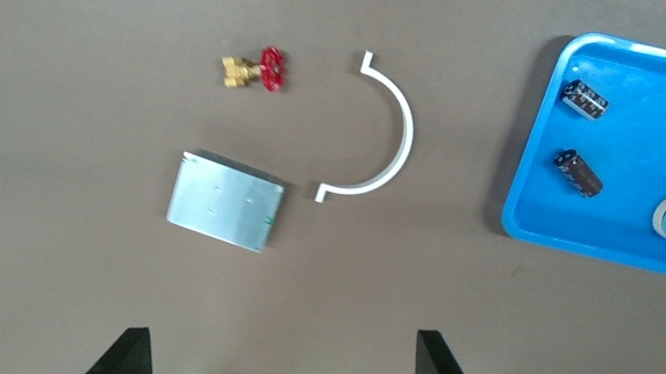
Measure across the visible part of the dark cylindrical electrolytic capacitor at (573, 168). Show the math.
Physical size ≈ 7.0 cm
Edges: (560, 152), (597, 195)
Size in pixels = √((597 - 560)² + (195 - 152)²) = 57 px
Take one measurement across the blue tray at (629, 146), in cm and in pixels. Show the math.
Physical size ≈ 26.5 cm
Edges: (588, 254), (637, 43)
Size in pixels = √((637 - 588)² + (254 - 43)²) = 217 px
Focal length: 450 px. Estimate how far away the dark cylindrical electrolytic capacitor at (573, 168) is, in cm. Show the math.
Depth = focal length × physical size / size in pixels = 450 × 7.0 / 57 = 55.3 cm
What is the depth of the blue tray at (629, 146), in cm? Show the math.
Depth = focal length × physical size / size in pixels = 450 × 26.5 / 217 = 55.0 cm
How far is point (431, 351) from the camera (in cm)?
13.3
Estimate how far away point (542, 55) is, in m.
0.55
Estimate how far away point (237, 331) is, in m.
0.67
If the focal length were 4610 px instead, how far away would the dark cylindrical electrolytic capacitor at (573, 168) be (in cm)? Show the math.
Depth = focal length × physical size / size in pixels = 4610 × 7.0 / 57 = 566.1 cm
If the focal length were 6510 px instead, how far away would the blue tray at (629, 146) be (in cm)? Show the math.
Depth = focal length × physical size / size in pixels = 6510 × 26.5 / 217 = 795.0 cm
